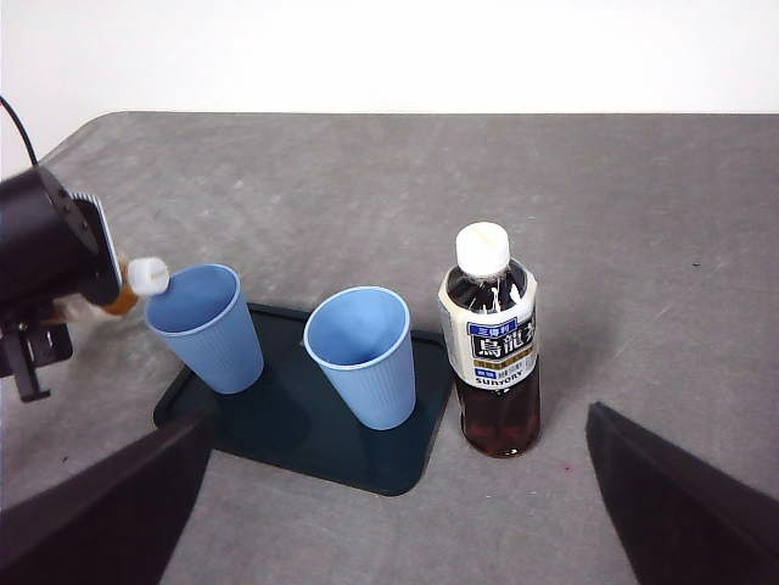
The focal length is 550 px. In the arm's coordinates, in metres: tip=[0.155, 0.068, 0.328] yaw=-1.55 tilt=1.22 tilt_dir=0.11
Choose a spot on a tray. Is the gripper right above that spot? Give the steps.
Tray: at (290, 421)
Going straight down, the gripper lands: below the image
Offset right in the image ~ -0.168 m
Offset up in the image ~ 0.217 m
Image right, in the arm's axes = (cos(yaw), sin(yaw)) = (cos(-1.55), sin(-1.55)) = (0.021, -1.000)
Image up, in the arm's axes = (-sin(yaw), cos(yaw)) = (1.000, 0.021)
Move = offset right * image right + offset up * image up = -0.168 * (0.021, -1.000) + 0.217 * (1.000, 0.021) = (0.213, 0.173) m
New position = tip + move = (0.155, 0.068) + (0.213, 0.173) = (0.368, 0.241) m
Distance to move = sqrt(0.213**2 + 0.173**2) = 0.274 m
Lined up (within 0.02 m)? 0.274 >= 0.02, so no
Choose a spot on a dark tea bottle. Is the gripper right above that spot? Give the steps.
Dark tea bottle: at (488, 291)
Going straight down, the gripper lands: below the image
Offset right in the image ~ 0.025 m
Offset up in the image ~ 0.170 m
Image right, in the arm's axes = (cos(yaw), sin(yaw)) = (cos(-1.55), sin(-1.55)) = (0.021, -1.000)
Image up, in the arm's axes = (-sin(yaw), cos(yaw)) = (1.000, 0.021)
Move = offset right * image right + offset up * image up = 0.025 * (0.021, -1.000) + 0.170 * (1.000, 0.021) = (0.171, -0.021) m
New position = tip + move = (0.155, 0.068) + (0.171, -0.021) = (0.326, 0.047) m
Distance to move = sqrt(0.171**2 + (-0.021)**2) = 0.172 m
Lined up (within 0.02 m)? 0.172 >= 0.02, so no
